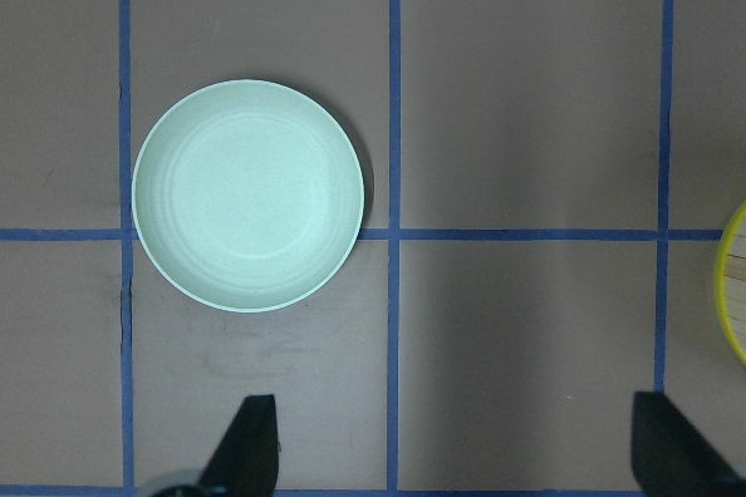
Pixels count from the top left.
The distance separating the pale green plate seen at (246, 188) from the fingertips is 0.399 meters.
